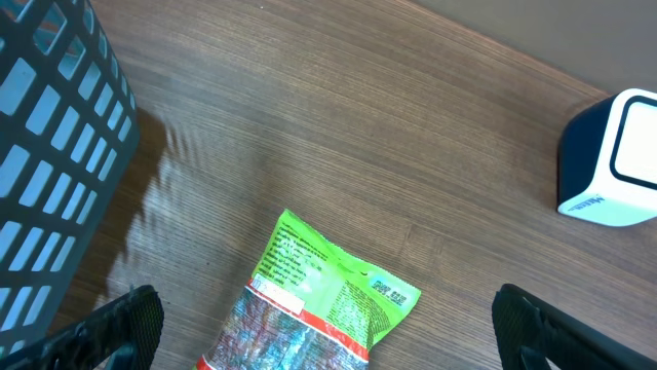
1. Please find the distance between the snack bag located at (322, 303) and the gripper's fingertips. (Unit: cm) Just the number.
18.5
